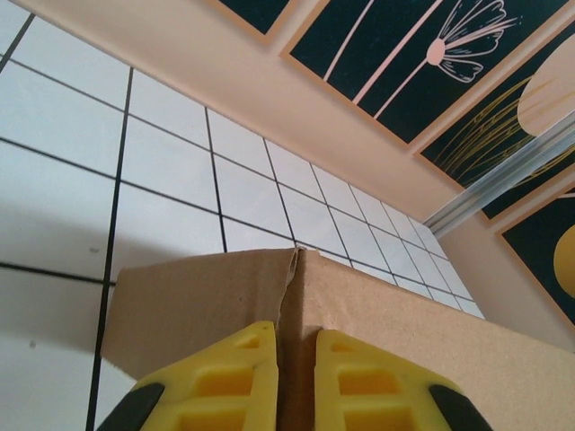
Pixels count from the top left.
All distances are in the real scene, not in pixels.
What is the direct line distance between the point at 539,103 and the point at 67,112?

783 mm

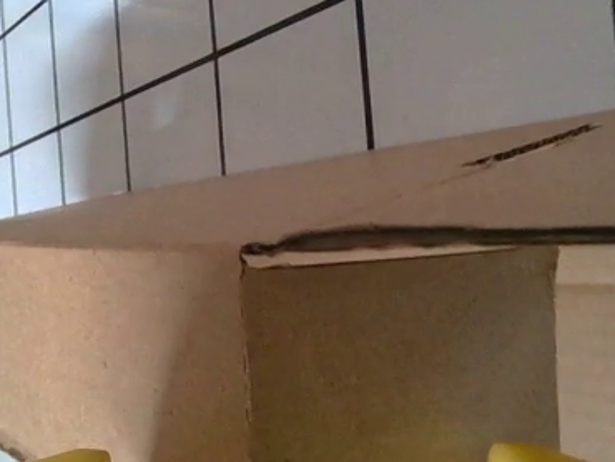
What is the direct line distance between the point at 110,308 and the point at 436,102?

171 mm

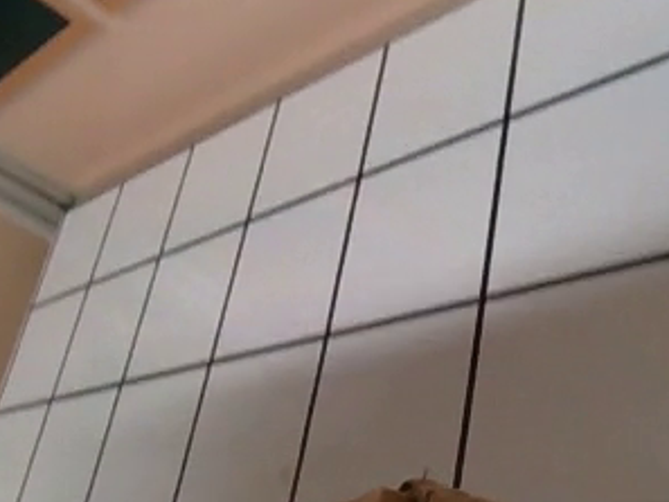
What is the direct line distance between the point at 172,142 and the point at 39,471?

277 mm

